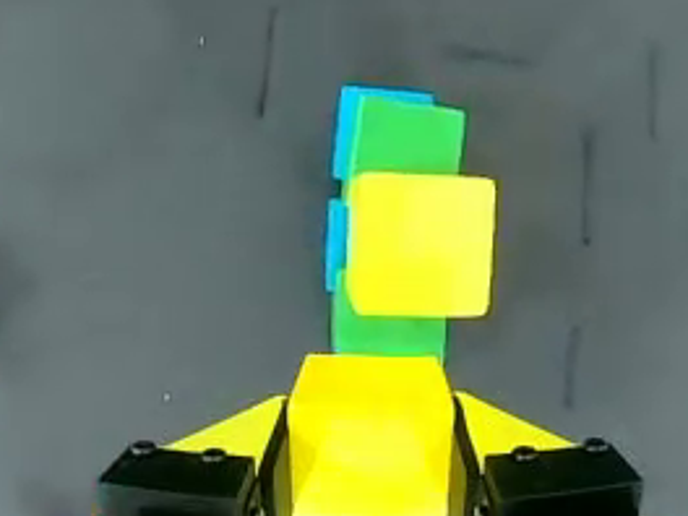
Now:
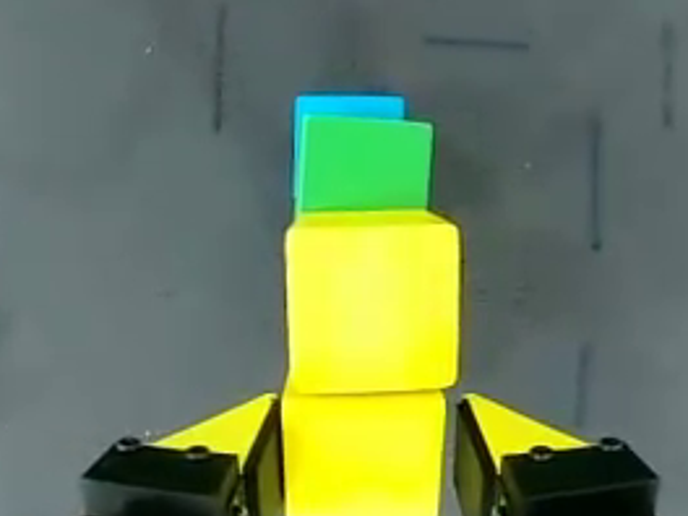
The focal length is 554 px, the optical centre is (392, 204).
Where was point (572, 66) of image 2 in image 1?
[573, 85]
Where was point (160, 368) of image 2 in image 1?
[185, 336]
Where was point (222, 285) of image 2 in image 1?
[252, 259]
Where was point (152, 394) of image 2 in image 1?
[174, 361]
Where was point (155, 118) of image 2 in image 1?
[201, 103]
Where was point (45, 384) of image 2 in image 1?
[67, 348]
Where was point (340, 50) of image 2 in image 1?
[373, 57]
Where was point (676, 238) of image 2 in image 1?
[658, 241]
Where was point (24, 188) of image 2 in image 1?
[67, 159]
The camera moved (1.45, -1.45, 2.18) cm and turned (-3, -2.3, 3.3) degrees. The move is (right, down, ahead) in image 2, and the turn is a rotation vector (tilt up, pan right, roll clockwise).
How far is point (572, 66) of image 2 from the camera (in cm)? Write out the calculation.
Same point in image 1: (573, 85)
Lens distortion: too large to triangulate
Depth ≈ 17.9 cm
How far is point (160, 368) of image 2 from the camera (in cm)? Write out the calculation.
Same point in image 1: (185, 336)
Lens distortion: too large to triangulate
Depth ≈ 17.6 cm
